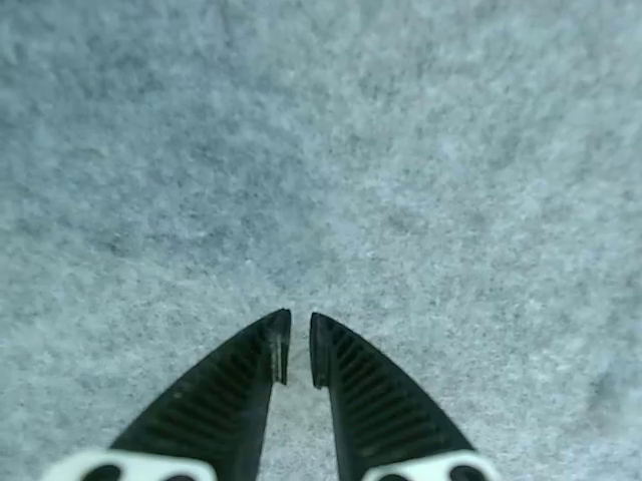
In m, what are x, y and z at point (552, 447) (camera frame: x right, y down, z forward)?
(0.076, 0.071, 0.157)

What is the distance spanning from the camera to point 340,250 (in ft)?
0.419

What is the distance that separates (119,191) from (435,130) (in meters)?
0.085

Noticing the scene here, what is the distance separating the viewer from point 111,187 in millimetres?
122

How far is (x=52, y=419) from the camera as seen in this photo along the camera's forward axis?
15.8cm

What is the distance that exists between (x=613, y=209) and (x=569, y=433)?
81 mm

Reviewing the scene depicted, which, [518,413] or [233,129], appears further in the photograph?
[518,413]

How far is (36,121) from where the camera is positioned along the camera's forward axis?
11.5cm

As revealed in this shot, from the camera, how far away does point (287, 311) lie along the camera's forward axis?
0.427 feet

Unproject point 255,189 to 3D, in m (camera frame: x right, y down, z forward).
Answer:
(-0.021, -0.014, 0.121)

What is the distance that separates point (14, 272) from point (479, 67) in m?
0.141

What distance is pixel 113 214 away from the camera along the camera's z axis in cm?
12.5

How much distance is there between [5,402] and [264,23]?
15.3 cm

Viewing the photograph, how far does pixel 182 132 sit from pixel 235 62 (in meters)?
0.022

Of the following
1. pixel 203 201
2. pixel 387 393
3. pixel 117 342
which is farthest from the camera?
pixel 117 342

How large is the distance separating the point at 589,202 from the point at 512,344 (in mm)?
48

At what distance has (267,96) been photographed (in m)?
0.111

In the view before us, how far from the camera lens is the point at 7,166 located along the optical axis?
0.395 feet

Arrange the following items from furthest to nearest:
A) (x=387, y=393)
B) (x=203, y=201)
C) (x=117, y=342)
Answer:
1. (x=117, y=342)
2. (x=203, y=201)
3. (x=387, y=393)

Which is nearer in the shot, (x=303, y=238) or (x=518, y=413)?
(x=303, y=238)

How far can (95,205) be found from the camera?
0.408 ft

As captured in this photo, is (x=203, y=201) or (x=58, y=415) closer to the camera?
(x=203, y=201)

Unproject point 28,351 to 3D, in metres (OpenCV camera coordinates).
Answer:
(-0.098, 0.036, 0.146)
